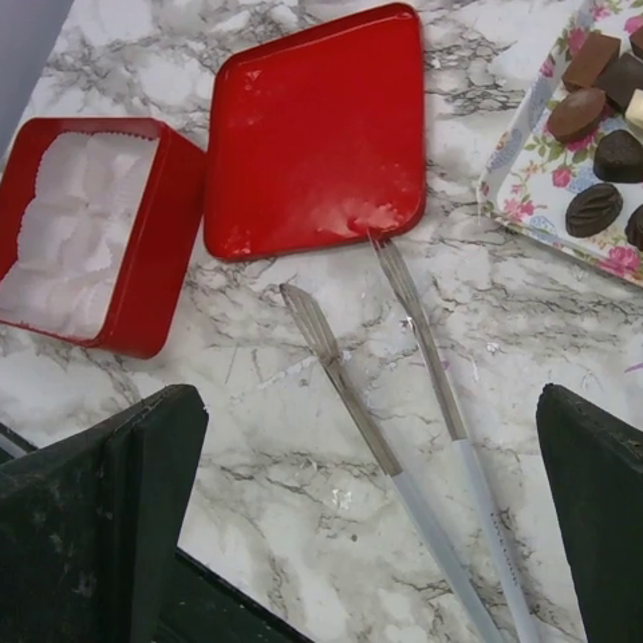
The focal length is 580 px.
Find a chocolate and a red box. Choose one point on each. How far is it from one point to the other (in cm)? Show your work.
Chocolate: at (622, 157), depth: about 33.5 cm
Red box: at (85, 228), depth: about 50.2 cm
Gap in the image plane: about 39.9 cm
Depth gap = 50.2 - 33.5 = 16.7 cm
Straight-line distance = sqrt(gap in the image plane^2 + depth gap^2) = sqrt(39.9^2 + 16.7^2) = 43.3 cm
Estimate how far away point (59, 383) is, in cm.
50.7
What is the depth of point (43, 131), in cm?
52.1
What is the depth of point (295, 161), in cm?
44.9
